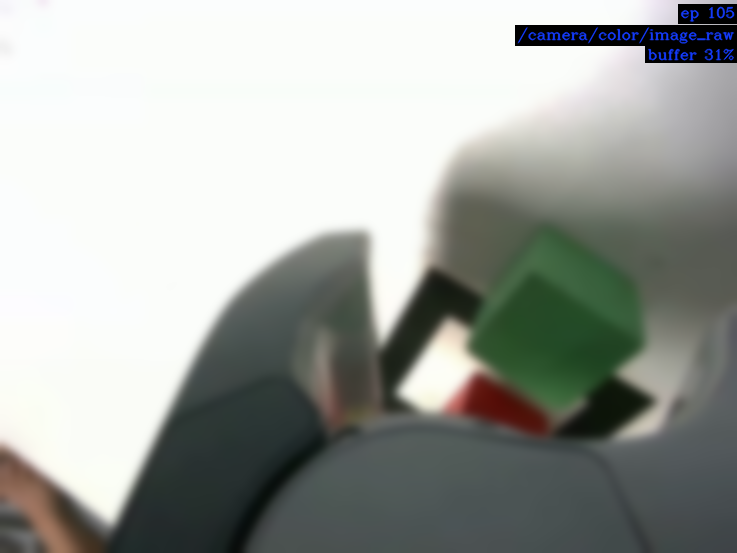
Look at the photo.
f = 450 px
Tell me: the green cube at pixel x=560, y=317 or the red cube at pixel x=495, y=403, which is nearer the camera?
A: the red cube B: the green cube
B
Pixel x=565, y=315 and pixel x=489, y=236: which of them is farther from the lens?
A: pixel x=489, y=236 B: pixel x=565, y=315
A
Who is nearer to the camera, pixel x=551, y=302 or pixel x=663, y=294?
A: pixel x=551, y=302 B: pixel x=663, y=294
A
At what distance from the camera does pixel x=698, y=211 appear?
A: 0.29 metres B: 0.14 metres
B
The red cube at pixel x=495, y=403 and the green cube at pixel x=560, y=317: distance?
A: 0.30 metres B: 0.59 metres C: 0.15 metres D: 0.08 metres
D
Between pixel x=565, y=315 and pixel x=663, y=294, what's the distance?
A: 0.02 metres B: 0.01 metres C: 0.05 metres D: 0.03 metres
C
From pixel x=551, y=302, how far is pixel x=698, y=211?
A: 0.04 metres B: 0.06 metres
B
